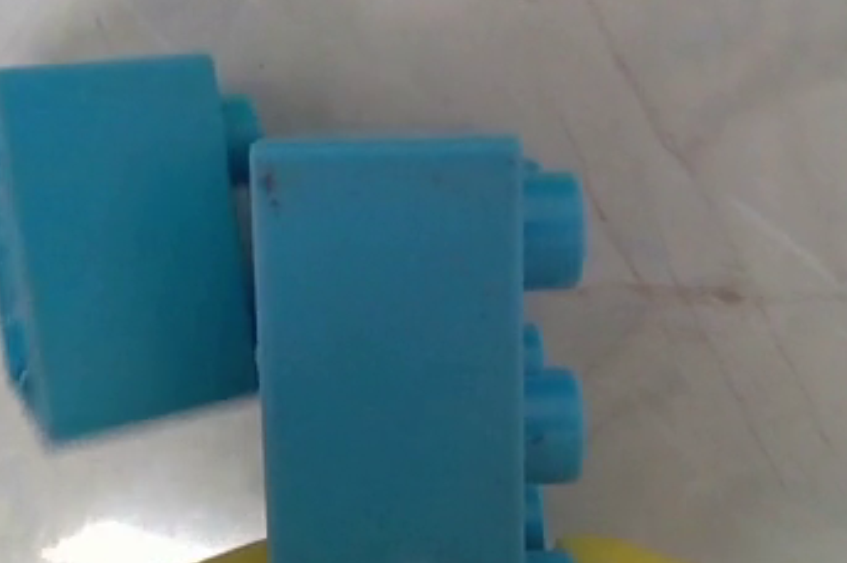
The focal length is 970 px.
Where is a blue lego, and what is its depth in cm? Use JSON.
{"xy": [109, 161], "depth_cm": 8.1}
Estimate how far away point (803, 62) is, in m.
0.105
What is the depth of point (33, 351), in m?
0.080
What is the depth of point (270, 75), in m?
0.111
